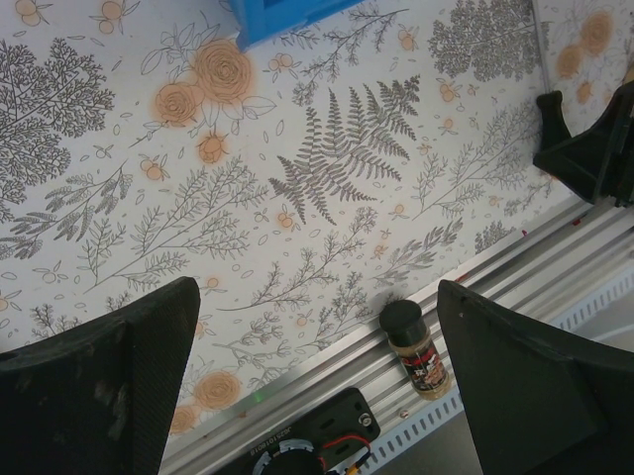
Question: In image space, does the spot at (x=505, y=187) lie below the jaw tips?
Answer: No.

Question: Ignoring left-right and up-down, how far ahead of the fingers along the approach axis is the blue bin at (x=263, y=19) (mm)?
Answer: The blue bin at (x=263, y=19) is 156 millimetres ahead.

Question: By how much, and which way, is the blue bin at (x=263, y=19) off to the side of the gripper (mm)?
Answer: It comes to 32 millimetres left.

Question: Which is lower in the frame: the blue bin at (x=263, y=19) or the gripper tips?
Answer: In the frame, the gripper tips appear lower than the blue bin at (x=263, y=19).

